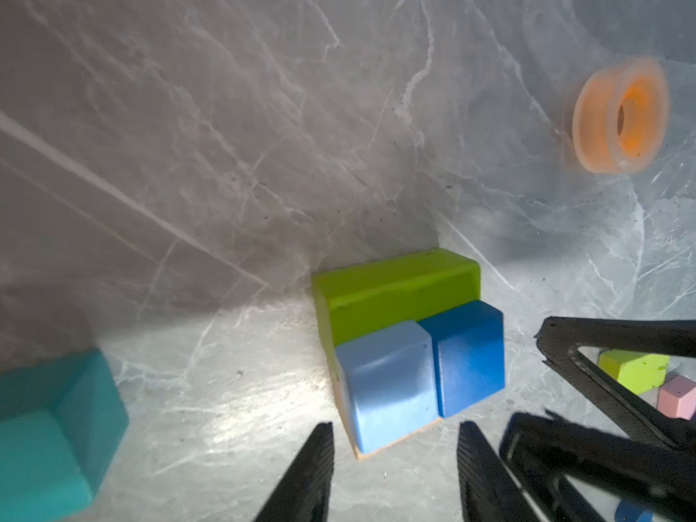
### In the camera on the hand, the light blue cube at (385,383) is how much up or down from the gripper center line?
Target offset 10 millimeters up.

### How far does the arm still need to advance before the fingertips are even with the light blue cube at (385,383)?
About 12 millimeters, forward only.

